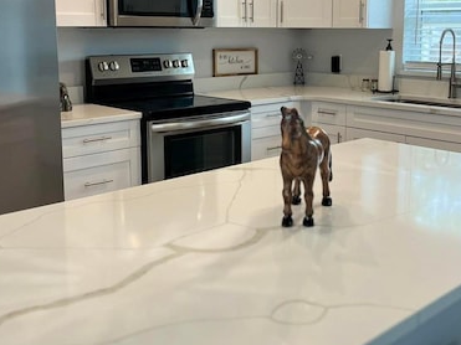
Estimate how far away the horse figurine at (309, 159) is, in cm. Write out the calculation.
Edge pixels: (290, 107), (290, 226)
Physical size ≈ 27.2 cm
Size in pixels = 226 - 107 = 119 px
Focal length ≈ 580 px
Depth = focal length * physical size / size in pixels = 580 * 27.2 / 119 = 132.6 cm
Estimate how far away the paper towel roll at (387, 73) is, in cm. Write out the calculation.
Edge pixels: (387, 50), (385, 92)
Physical size ≈ 31.6 cm
Size in pixels = sqrt((387 - 385)^2 + (92 - 50)^2) = 42 px
Depth = focal length * physical size / size in pixels = 580 * 31.6 / 42 = 436.4 cm
